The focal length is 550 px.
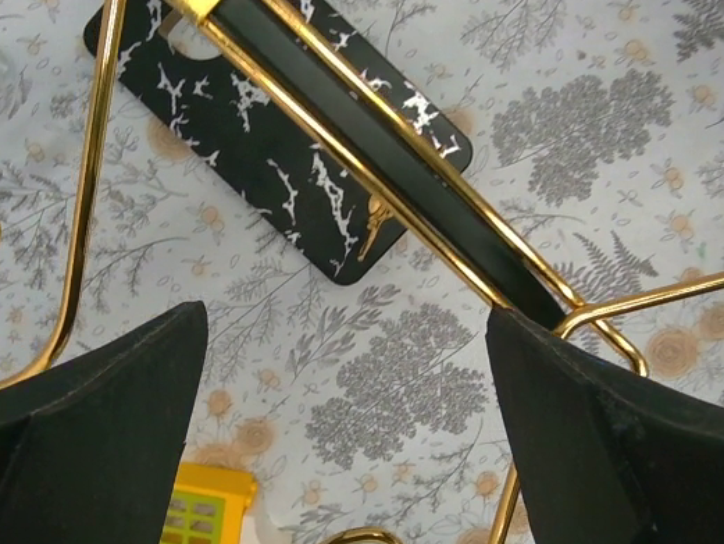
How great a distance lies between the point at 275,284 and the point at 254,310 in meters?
0.03

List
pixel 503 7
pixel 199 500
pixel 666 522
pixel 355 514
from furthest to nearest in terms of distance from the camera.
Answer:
pixel 355 514 → pixel 199 500 → pixel 503 7 → pixel 666 522

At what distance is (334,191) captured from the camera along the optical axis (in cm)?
38.4

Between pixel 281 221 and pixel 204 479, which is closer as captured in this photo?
pixel 281 221

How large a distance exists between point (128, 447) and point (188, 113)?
1.057ft

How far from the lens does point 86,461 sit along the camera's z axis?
0.275 feet

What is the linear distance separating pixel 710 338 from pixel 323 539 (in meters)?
0.34

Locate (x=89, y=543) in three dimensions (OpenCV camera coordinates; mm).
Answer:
(-43, 43, 86)

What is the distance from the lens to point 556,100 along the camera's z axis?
0.39m

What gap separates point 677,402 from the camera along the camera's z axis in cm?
8.5

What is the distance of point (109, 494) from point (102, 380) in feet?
0.07

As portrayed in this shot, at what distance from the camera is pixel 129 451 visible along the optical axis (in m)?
0.10

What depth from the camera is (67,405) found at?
0.08 metres

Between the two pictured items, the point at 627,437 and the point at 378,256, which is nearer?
the point at 627,437

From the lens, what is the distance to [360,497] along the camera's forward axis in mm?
441

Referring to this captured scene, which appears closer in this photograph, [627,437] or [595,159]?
[627,437]

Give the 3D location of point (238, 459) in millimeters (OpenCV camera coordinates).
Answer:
(-99, 149, 438)

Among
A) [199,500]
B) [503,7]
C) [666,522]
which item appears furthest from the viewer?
[199,500]

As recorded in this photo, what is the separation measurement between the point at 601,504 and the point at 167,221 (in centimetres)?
37.9

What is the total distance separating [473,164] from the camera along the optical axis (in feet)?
1.31

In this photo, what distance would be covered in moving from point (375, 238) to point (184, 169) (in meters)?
0.15

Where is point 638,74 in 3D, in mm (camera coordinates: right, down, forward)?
(199, -142, 388)

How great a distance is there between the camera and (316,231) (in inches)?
15.31
